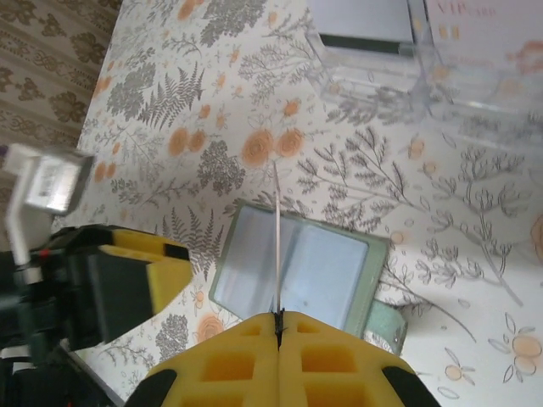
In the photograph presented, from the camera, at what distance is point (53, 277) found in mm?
205

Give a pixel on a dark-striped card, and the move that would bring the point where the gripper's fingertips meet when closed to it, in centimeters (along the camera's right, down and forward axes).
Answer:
(361,21), offset (6.1, -16.6, 14.3)

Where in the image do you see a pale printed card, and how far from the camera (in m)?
(484, 34), 0.187 m

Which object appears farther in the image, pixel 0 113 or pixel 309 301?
pixel 0 113

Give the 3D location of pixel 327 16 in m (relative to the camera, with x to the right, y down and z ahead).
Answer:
(0.041, -0.143, 0.252)

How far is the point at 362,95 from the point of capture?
28.3 cm

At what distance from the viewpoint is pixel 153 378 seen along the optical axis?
0.062 meters

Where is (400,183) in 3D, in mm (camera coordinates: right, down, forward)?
(94, -15, 246)

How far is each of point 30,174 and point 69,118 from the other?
2.005ft

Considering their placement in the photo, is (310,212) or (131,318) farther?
(310,212)

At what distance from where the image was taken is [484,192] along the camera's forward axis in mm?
211

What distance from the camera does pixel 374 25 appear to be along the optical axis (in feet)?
0.759

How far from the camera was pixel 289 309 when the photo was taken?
0.269 m

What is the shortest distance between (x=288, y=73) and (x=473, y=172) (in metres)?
0.207

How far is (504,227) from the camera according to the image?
0.200m

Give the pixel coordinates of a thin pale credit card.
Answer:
(277,230)

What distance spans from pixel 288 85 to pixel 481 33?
0.612 ft

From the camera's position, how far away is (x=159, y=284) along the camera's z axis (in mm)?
215

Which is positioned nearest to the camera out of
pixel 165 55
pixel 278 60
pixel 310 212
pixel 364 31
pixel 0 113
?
pixel 364 31

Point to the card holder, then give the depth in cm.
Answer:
(297, 271), 27.2 cm

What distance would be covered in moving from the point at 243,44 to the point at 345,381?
41.5 cm
